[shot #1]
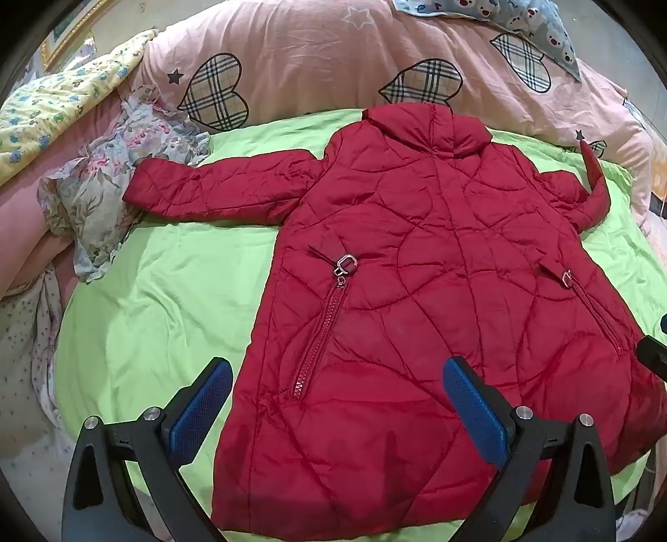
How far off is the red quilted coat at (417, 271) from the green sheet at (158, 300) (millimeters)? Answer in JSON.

{"answer_mm": 373}

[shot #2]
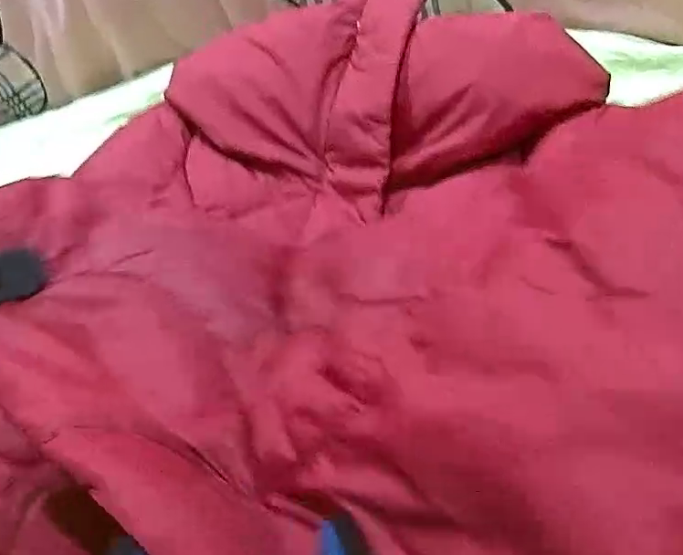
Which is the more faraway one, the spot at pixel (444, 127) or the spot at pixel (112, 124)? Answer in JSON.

{"answer": "spot at pixel (112, 124)"}

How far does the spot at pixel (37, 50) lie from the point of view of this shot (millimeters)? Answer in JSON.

{"answer_mm": 474}

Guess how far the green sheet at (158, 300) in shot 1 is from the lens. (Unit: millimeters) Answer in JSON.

{"answer_mm": 330}

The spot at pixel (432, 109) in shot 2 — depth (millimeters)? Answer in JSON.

{"answer_mm": 288}

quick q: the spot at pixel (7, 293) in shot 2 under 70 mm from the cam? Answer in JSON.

{"answer": false}

